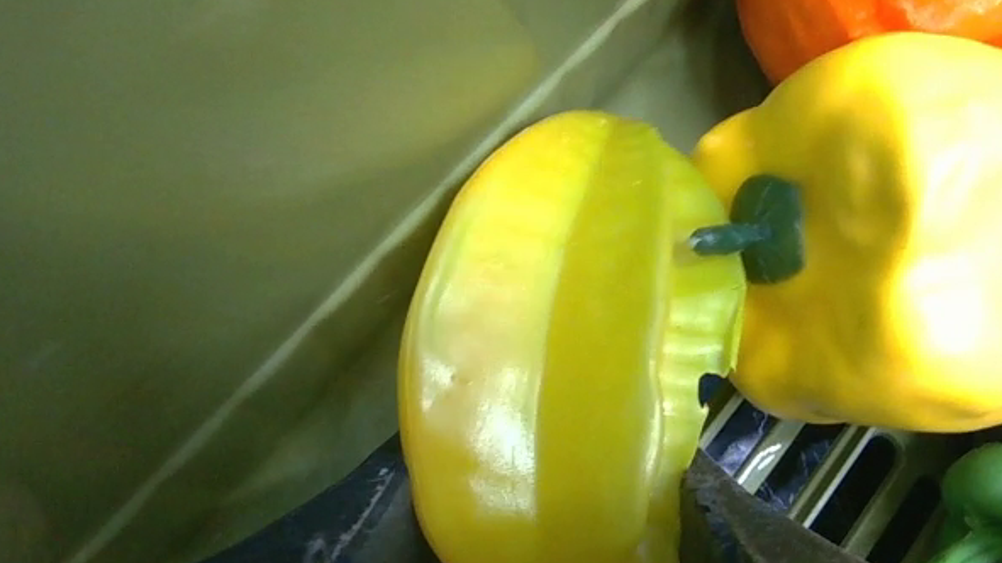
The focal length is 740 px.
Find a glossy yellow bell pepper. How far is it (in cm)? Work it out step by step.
Pixel: (572, 324)
Opposite edges: (407, 318), (699, 401)
Size in the image = √((699 - 407)² + (401 - 318)²) = 304 px
Physical size ≈ 4.5 cm
Distance = focal length × physical size / size in the image = 740 × 4.5 / 304 = 11.0 cm
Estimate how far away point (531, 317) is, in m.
0.108
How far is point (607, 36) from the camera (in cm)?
13.9
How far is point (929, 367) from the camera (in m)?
0.108
